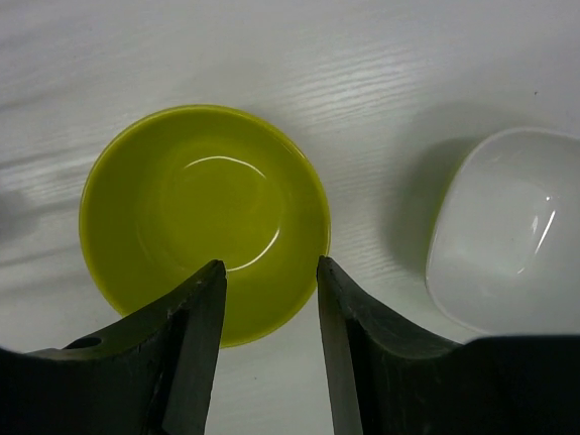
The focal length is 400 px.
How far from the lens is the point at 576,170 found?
20.3 centimetres

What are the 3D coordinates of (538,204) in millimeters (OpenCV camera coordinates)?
(140, -7, 224)

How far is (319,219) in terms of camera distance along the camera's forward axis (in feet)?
0.62

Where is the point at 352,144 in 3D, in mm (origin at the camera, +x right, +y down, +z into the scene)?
(35, -41, 224)

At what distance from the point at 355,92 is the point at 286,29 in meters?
0.05

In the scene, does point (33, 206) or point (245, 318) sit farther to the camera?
point (33, 206)

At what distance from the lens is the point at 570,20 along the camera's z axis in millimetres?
214

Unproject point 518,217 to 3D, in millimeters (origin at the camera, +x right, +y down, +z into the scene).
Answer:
(130, 0, 227)

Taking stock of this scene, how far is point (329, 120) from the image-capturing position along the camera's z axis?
221 millimetres

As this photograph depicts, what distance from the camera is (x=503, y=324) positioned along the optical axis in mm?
216

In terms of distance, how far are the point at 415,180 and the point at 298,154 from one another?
0.09m

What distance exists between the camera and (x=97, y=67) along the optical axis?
21.1cm

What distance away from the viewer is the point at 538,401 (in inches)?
1.21

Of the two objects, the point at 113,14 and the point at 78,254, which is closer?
the point at 113,14

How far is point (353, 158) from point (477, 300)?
106 mm

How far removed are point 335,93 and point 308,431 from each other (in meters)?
0.21

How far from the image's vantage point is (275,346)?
0.25 meters

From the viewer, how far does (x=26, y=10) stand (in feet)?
0.67

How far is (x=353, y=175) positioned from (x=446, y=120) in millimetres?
60

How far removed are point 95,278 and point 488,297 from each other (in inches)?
8.26

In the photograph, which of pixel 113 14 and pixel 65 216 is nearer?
pixel 113 14
